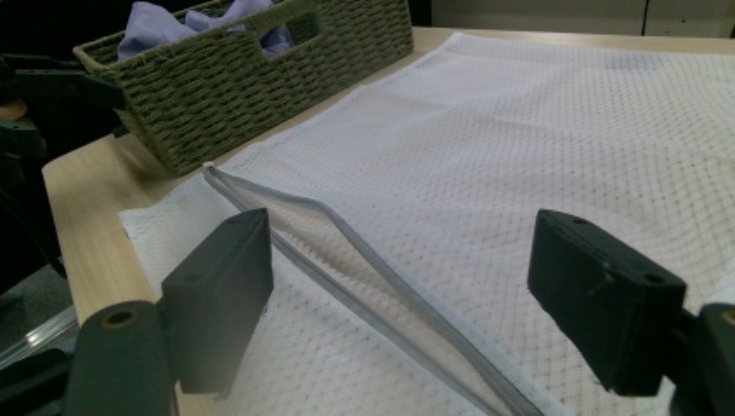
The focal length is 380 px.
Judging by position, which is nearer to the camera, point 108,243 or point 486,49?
point 108,243

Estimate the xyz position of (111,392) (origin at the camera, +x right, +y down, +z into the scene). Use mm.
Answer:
(-33, 24, 48)

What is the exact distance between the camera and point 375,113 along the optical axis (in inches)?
16.40

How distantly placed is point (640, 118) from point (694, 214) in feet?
0.376

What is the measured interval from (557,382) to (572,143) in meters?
0.196

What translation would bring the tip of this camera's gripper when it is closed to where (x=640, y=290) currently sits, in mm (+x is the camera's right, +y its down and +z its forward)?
(39, 8, -47)

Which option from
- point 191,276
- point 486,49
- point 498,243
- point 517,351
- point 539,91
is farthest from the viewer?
point 486,49

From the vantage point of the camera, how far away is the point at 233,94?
412 mm

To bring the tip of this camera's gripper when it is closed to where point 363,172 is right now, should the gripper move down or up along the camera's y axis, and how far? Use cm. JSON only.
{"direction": "up", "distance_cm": 3.7}

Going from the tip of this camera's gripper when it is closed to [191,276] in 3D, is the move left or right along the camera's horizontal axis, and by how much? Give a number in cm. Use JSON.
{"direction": "left", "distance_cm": 4.1}

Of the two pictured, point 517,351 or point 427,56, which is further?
point 427,56

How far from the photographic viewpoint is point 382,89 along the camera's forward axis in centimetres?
46.4

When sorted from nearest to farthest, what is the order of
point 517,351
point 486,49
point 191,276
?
point 191,276 → point 517,351 → point 486,49

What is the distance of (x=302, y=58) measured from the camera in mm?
449

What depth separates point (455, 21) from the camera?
1601 mm

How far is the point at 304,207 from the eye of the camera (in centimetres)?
30.8

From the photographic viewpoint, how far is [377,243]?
0.834 feet

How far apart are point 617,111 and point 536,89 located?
0.282 ft

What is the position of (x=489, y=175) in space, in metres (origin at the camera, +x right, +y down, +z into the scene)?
(0.093, -0.024, 0.285)

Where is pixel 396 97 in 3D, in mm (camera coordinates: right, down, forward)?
(34, -126, 434)

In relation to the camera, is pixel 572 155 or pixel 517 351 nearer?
pixel 517 351

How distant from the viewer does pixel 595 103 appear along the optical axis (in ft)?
1.089

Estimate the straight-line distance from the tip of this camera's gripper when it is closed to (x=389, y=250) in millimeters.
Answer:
136

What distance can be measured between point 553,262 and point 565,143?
24.1 cm

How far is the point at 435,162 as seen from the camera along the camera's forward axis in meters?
0.319

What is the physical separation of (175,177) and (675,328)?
43.2cm

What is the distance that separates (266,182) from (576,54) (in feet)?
1.203
